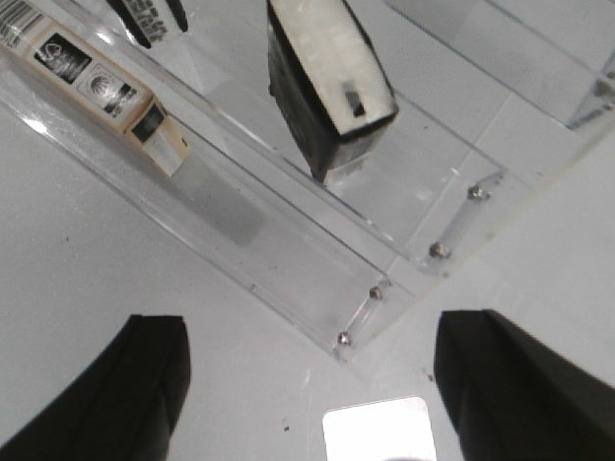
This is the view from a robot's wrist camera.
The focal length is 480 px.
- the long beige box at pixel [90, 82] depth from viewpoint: 211 mm.
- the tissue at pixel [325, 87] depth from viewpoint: 152 mm.
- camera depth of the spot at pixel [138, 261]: 288 mm.
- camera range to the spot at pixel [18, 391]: 274 mm.
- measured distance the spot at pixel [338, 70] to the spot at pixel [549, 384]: 108 mm.
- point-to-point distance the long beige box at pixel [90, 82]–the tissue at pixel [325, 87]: 118 mm.
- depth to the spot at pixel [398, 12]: 323 mm.
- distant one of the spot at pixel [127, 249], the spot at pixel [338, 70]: The spot at pixel [127, 249].
